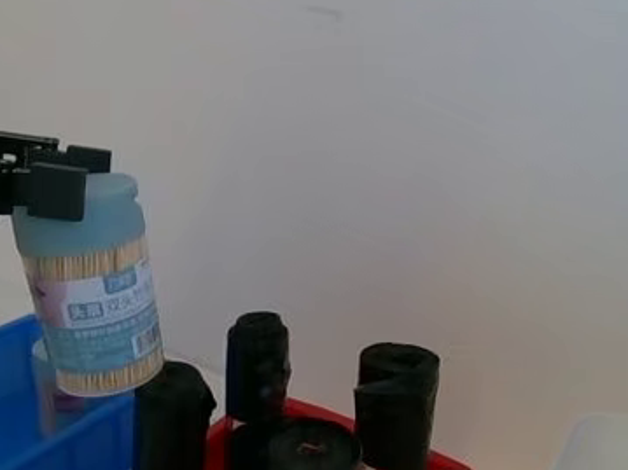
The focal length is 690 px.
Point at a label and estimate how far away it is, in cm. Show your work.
Position in the image: (98, 320)
Edge pixels: (43, 331), (153, 311)
Span in the image = sqrt((153 - 43)^2 + (331 - 311)^2) = 112 px
Real span: about 4.3 cm
Distance = focal length * real span / span in the image = 690 * 4.3 / 112 = 26.5 cm
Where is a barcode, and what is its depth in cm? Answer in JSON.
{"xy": [146, 341], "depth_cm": 28.2}
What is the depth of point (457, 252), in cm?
52.8
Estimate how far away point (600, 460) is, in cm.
46.1
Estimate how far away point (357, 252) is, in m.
0.577
